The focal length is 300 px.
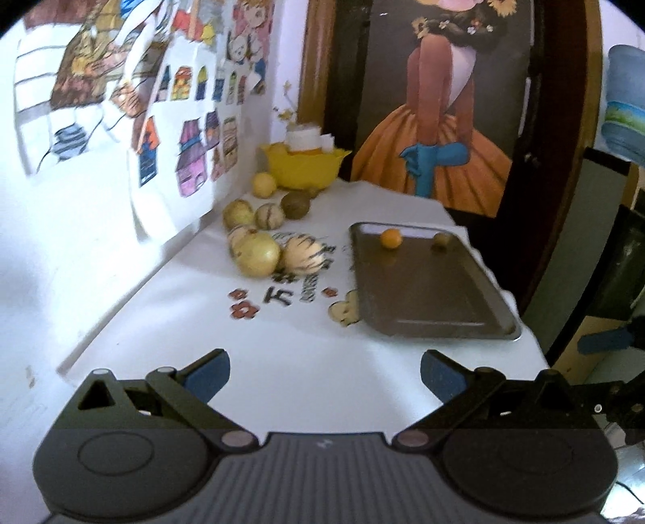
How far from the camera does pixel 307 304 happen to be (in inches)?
13.17

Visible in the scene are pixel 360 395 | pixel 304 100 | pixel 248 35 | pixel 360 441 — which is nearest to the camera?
pixel 360 441

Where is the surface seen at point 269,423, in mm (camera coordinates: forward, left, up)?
(205, 42, -109)

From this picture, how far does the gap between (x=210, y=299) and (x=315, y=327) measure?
123 mm

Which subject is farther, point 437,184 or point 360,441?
point 437,184

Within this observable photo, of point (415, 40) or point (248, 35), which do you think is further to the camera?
point (415, 40)

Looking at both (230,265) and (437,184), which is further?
(437,184)

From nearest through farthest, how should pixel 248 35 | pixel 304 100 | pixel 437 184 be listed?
pixel 248 35 → pixel 304 100 → pixel 437 184

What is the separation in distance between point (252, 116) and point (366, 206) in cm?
33.1

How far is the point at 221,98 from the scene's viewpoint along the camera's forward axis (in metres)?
0.41

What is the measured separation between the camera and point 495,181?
95.7 cm

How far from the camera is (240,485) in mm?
44

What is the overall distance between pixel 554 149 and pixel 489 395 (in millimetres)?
1138

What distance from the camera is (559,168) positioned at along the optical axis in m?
0.74

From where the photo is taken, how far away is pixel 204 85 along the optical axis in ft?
1.11

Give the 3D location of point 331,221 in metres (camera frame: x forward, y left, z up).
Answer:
(0.560, -0.013, 0.110)

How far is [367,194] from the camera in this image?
726 millimetres

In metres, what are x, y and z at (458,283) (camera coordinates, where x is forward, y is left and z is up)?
(0.406, -0.194, -0.007)

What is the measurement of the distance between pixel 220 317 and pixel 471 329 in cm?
28.0

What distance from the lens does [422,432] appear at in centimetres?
6.1

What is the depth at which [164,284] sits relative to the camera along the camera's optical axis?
1.063ft

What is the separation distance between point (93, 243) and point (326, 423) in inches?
10.64

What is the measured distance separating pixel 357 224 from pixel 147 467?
507 mm
